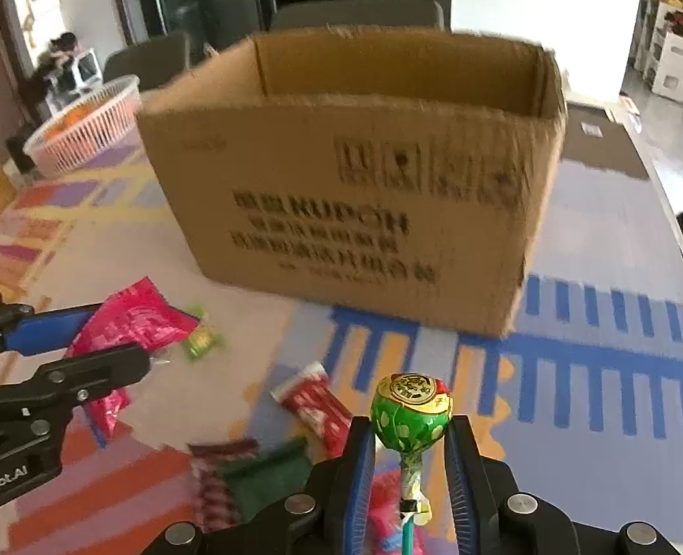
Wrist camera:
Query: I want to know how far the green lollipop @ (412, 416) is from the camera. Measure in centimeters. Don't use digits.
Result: ten centimetres
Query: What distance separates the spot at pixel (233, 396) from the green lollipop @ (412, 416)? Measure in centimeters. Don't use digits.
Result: seventeen centimetres
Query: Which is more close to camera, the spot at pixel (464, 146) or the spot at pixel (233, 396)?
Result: the spot at pixel (464, 146)
